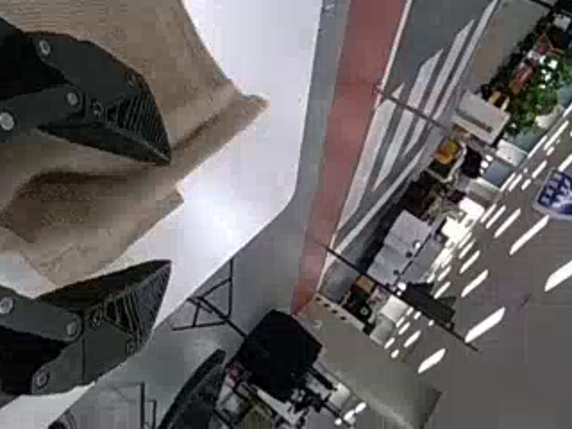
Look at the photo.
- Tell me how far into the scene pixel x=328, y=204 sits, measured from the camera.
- 4.45 meters.
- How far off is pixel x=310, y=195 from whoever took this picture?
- 3.82 meters.
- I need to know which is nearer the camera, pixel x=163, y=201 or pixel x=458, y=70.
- Pixel x=163, y=201.
